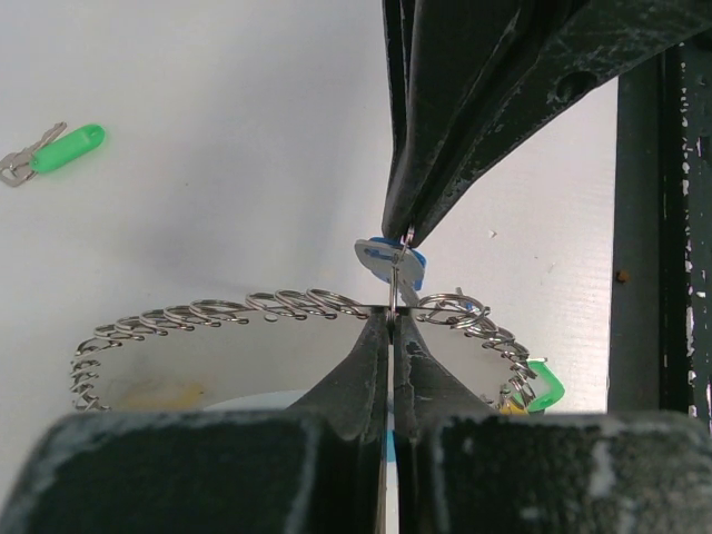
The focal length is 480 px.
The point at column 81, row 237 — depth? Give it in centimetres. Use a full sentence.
The estimated depth of the point at column 81, row 237 from the camera is 30.3 centimetres.
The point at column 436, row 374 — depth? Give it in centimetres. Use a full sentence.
The estimated depth of the point at column 436, row 374 from the camera is 9.5 centimetres.
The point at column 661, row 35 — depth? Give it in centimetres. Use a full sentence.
The estimated depth of the point at column 661, row 35 from the camera is 8.0 centimetres.
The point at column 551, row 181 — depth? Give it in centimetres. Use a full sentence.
The estimated depth of the point at column 551, row 181 from the camera is 28.5 centimetres.
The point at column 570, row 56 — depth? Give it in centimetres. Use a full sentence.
The estimated depth of the point at column 570, row 56 from the camera is 9.0 centimetres.
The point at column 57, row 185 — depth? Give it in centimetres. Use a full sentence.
The estimated depth of the point at column 57, row 185 from the camera is 31.9 centimetres.
